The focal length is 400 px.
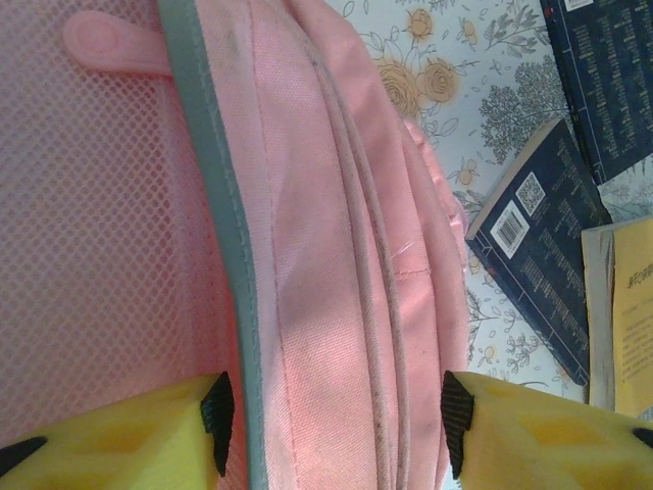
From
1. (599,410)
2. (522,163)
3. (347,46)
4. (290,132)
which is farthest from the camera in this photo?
(522,163)

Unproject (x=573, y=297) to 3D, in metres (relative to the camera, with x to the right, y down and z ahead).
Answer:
(0.201, 0.043, 0.325)

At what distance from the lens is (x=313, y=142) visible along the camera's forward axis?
4.79 inches

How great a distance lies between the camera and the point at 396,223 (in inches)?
6.52

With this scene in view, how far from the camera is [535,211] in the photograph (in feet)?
0.990

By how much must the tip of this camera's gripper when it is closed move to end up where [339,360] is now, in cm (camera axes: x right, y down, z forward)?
(0.1, 0.0, 2.6)

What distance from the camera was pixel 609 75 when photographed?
0.342m

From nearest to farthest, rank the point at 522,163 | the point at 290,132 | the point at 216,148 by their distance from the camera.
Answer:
the point at 216,148, the point at 290,132, the point at 522,163

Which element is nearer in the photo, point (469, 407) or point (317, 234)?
point (469, 407)

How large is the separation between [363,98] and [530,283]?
214 mm

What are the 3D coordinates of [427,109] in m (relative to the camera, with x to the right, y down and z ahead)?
(0.065, -0.091, 0.265)

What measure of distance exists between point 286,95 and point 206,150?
0.035 m

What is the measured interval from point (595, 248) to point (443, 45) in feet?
0.671

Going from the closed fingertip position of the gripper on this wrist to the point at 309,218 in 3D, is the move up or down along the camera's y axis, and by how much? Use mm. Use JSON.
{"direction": "up", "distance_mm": 42}

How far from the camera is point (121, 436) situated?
0.226ft

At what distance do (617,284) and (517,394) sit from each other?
12.34 inches

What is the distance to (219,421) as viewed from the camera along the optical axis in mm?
85

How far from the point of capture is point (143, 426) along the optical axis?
2.72 inches

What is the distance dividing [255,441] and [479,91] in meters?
0.280

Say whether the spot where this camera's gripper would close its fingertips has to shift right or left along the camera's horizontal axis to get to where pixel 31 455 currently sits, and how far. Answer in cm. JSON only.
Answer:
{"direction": "left", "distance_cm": 4.7}

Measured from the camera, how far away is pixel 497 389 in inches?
3.15

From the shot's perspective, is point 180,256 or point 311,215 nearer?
point 180,256

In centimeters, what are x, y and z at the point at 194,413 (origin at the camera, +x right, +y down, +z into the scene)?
(-2.5, 3.1, 7.2)

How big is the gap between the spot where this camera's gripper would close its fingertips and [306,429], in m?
0.026

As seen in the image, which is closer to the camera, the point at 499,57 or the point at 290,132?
the point at 290,132

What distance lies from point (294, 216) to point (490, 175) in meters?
0.225

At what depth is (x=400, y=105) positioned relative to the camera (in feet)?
0.835
